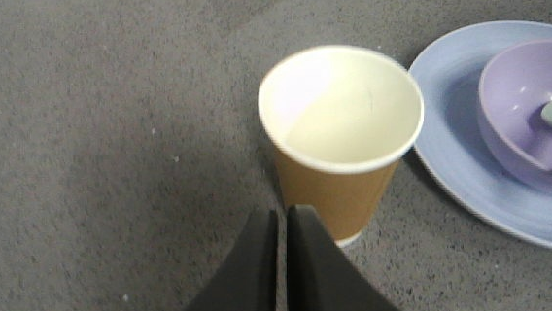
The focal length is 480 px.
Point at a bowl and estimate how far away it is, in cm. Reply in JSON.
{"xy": [534, 73], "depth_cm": 39.6}
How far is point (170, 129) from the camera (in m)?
0.412
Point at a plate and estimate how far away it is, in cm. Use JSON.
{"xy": [446, 70], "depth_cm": 41.5}
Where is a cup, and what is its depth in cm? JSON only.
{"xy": [340, 105], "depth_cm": 31.6}
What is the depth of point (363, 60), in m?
0.298
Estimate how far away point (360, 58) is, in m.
0.297
